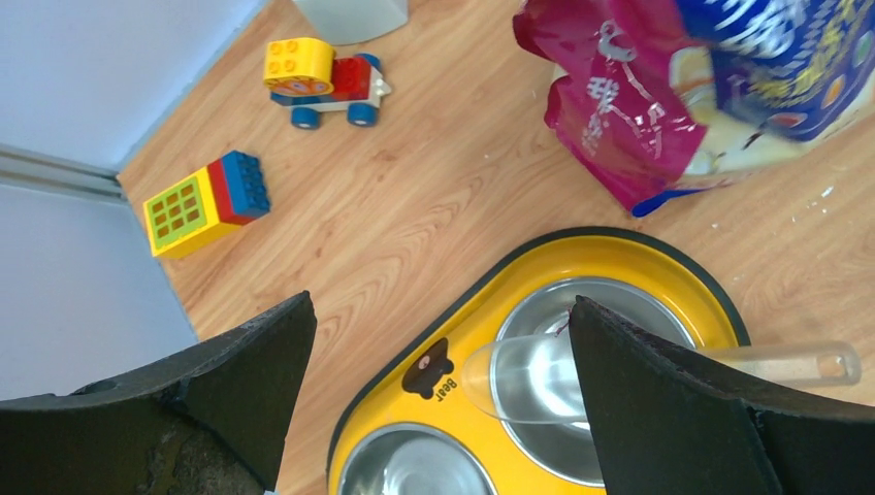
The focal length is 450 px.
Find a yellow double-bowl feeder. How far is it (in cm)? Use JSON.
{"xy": [417, 443], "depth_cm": 34.9}
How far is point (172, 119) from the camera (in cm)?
52.4
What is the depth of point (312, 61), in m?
0.356
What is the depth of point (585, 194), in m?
0.354
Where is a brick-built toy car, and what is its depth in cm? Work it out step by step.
Pixel: (317, 83)
Edge pixels: (266, 85), (383, 79)
Span in the image = √((383 − 266)² + (85 − 79)²) = 117 px
Physical span ≈ 10.1 cm
Distance from the camera = focal length × physical span ÷ span in the image = 450 × 10.1 ÷ 117 = 38.8 cm
